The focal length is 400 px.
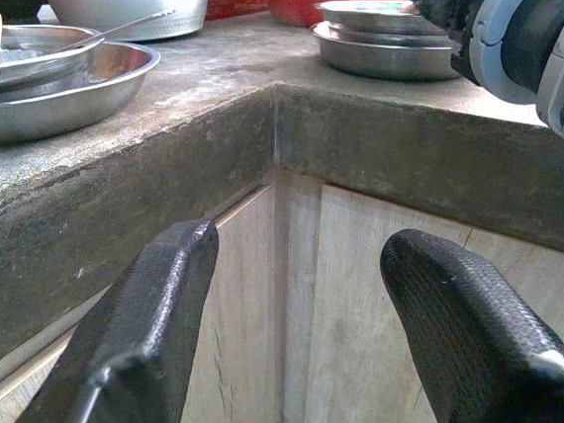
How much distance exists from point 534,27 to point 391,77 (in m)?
0.183

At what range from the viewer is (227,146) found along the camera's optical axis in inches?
11.79

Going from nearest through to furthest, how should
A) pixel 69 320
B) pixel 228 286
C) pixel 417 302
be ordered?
pixel 417 302
pixel 69 320
pixel 228 286

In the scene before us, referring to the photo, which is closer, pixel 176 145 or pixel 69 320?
pixel 69 320

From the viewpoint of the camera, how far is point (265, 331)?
0.472 meters

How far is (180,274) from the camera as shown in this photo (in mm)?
71

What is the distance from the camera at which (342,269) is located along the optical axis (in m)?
0.425

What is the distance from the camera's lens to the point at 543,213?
0.271m

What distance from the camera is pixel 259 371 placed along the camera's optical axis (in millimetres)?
494

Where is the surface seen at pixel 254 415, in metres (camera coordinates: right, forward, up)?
(-0.035, 0.531, -0.267)

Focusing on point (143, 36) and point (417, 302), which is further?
point (143, 36)

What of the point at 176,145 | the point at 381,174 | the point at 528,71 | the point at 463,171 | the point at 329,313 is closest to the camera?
the point at 528,71

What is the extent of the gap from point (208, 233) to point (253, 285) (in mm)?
325

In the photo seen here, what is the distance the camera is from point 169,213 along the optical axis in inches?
10.37

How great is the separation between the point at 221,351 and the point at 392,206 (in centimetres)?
21.4

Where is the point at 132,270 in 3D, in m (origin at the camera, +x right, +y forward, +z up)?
(-0.027, 0.071, -0.010)

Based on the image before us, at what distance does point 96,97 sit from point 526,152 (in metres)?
0.262

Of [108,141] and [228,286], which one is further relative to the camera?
[228,286]

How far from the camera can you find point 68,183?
7.62 inches

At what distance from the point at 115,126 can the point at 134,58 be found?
91mm

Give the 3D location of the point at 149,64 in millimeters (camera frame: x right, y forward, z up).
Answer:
(-83, 249, 93)

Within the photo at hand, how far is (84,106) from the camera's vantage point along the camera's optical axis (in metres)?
0.213

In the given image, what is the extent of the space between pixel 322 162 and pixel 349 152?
29 mm
